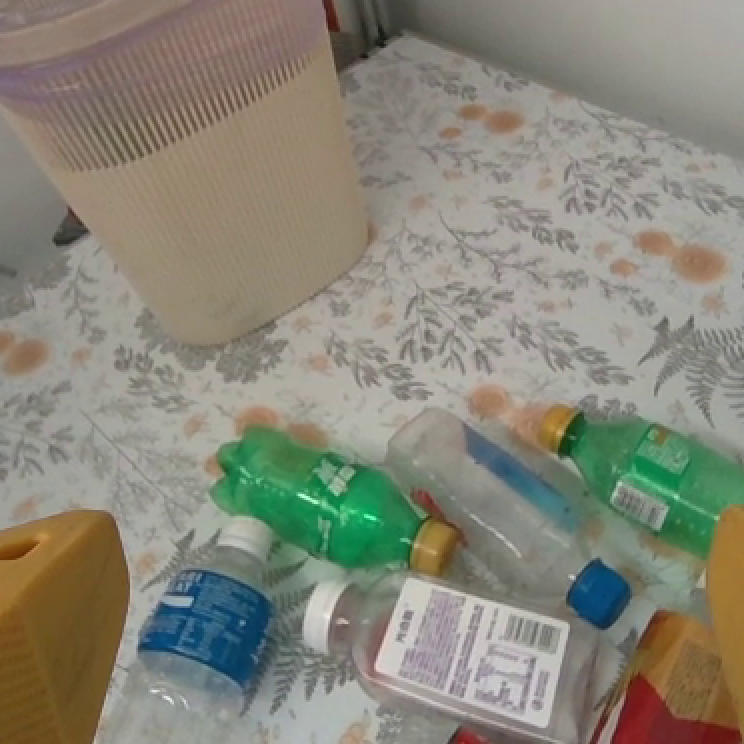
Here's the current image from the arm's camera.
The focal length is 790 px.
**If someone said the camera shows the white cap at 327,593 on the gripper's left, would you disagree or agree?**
Agree.

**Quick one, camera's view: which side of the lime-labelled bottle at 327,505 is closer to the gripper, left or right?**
Right.

